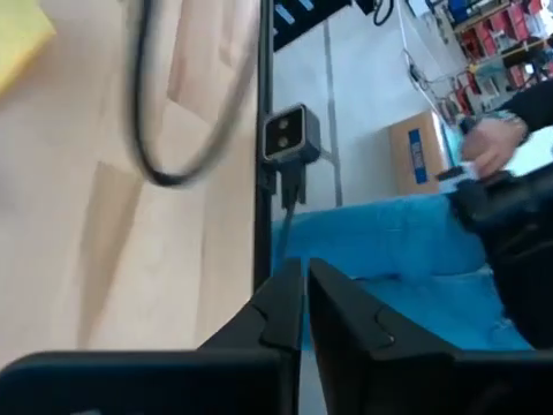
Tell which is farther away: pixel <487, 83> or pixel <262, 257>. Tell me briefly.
Between pixel <487, 83> and pixel <262, 257>, the more distant from the lens is pixel <487, 83>.
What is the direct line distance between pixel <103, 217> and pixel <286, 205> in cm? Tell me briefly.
Straight-line distance, pixel <103, 217> to pixel <286, 205>: 15.1 centimetres.
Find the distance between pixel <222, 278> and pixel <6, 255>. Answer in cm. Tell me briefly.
The segment joining pixel <222, 278> and pixel <6, 255> has a length of 13.7 centimetres.
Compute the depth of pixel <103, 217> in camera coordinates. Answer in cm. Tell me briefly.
Pixel <103, 217> has a depth from the camera of 21.8 centimetres.
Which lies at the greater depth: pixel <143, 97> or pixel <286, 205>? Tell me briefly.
Of pixel <143, 97> and pixel <286, 205>, the one sitting further away is pixel <286, 205>.
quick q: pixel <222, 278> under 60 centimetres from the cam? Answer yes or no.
yes
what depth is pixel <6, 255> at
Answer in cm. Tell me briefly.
Pixel <6, 255> appears at a camera distance of 17.7 centimetres.
